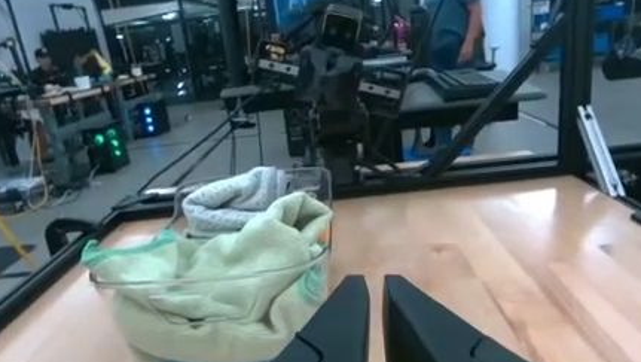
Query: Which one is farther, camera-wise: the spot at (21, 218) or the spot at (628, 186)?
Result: spot at (21, 218)
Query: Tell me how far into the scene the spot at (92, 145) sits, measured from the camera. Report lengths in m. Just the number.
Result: 4.752
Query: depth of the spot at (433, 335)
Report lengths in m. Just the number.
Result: 0.073
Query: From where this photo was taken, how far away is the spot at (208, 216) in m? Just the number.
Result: 0.436
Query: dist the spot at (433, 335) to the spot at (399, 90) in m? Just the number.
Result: 0.537
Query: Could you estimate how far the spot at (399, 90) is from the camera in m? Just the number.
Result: 0.587
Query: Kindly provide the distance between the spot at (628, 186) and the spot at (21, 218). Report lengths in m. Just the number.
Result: 4.099
